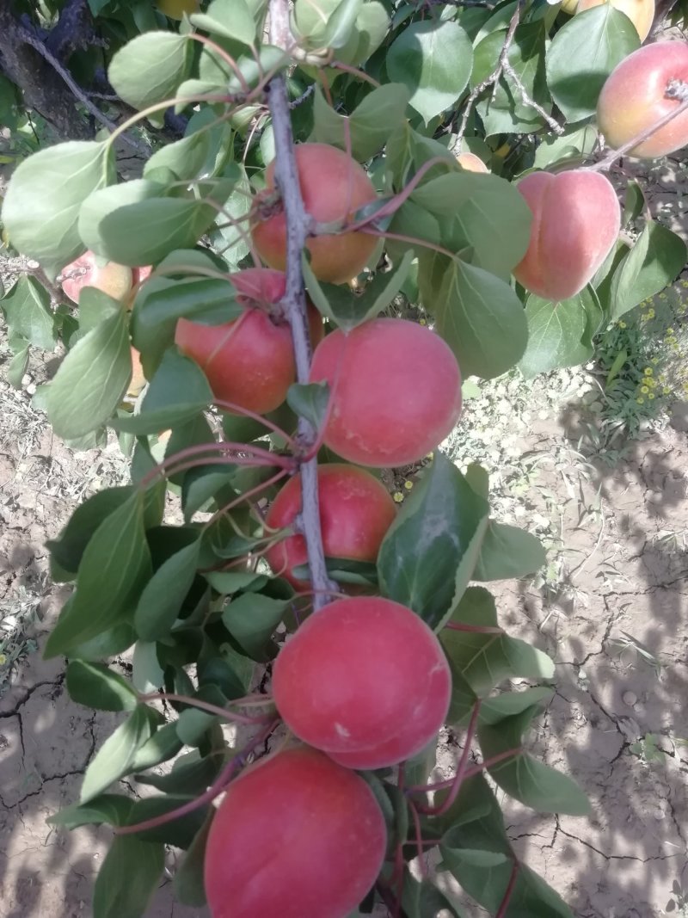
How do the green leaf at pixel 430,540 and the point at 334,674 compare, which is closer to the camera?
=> The point at 334,674.
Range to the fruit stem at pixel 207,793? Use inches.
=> Roughly 10.5 inches.
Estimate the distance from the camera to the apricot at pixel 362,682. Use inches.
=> Maybe 9.6 inches.
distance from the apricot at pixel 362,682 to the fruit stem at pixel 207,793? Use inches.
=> 2.5 inches or so.
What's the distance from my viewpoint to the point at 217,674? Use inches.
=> It's about 11.8 inches away.
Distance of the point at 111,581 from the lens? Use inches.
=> The camera is 11.0 inches from the point at 111,581.
